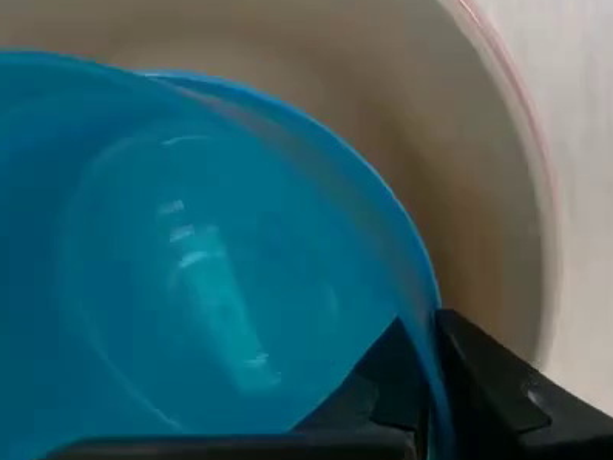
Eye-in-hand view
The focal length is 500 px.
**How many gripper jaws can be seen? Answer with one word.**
Two

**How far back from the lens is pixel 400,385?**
approx. 69 millimetres

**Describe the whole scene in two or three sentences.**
A glossy blue bowl fills much of the view, with black gripper jaws on either side of its rim at the bottom. Behind it is a pale, round dish with a pinkish rim, shaded brown on the inside. The dish sits on a light surface, and the picture is somewhat blurry.

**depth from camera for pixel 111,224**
approx. 147 millimetres

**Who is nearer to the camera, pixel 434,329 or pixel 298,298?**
pixel 434,329

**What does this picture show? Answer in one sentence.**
A shiny blue bowl is held at its rim by a black gripper, above a pale round dish with a pinkish edge.

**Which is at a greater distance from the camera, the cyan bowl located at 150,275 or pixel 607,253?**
pixel 607,253

